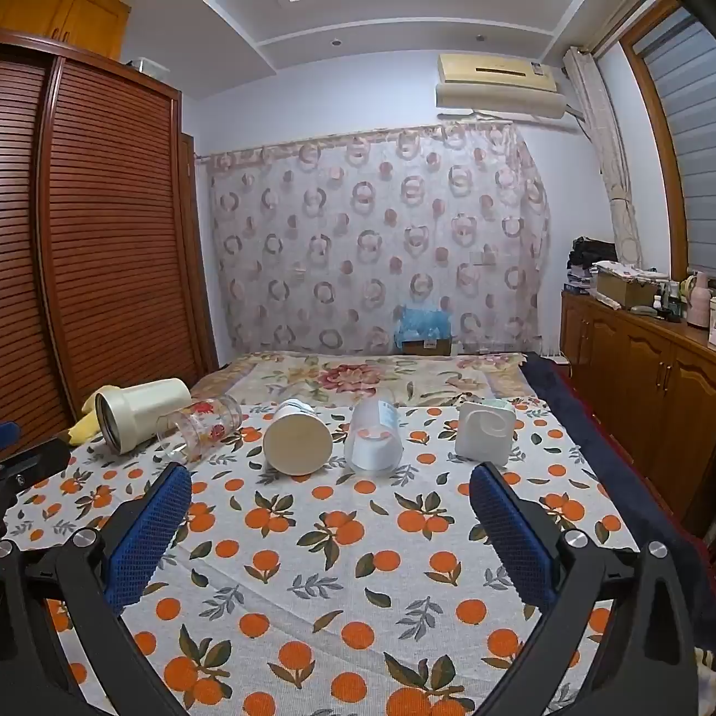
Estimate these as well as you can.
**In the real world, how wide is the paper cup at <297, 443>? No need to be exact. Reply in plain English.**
I'd put it at 7 centimetres.

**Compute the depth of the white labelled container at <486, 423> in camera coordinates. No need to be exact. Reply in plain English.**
32 centimetres, roughly.

